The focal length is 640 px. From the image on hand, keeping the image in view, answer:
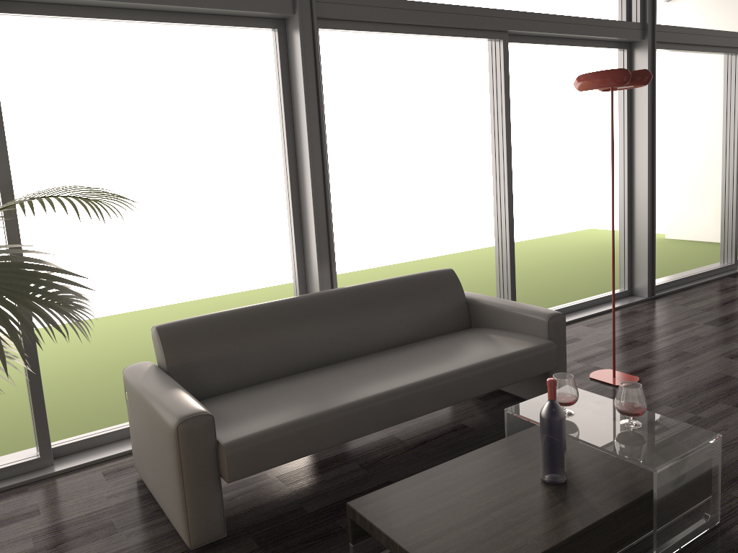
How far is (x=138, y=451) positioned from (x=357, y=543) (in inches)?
45.5

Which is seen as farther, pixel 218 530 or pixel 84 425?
pixel 84 425

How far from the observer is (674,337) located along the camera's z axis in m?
4.54

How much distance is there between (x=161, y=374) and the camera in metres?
2.75

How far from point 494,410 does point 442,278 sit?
0.81 meters

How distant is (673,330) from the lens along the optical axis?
4714 millimetres

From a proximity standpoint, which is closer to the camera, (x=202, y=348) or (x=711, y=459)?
(x=711, y=459)

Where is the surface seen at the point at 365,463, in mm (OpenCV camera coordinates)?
(-19, 988, 2981)

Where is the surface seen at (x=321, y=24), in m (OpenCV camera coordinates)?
(-0.28, -1.32, 3.71)

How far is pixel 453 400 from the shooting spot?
9.53ft

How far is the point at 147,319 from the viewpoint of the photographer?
6.12 m

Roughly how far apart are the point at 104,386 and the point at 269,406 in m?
2.15

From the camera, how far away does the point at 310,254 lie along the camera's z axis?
12.5 feet

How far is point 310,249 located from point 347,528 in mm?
1728

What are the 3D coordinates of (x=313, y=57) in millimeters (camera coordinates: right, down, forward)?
(-318, -1104, 3634)

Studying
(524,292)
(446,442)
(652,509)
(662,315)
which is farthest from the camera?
(524,292)

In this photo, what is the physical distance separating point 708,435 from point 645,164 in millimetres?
3669

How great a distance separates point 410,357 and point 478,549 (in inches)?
52.9

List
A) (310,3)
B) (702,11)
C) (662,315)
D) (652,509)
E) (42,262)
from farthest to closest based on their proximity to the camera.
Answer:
1. (702,11)
2. (662,315)
3. (310,3)
4. (652,509)
5. (42,262)

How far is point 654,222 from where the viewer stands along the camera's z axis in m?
5.58

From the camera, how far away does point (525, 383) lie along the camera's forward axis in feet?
11.5

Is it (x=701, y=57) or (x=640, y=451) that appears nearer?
(x=640, y=451)

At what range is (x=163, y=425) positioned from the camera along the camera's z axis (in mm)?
2372
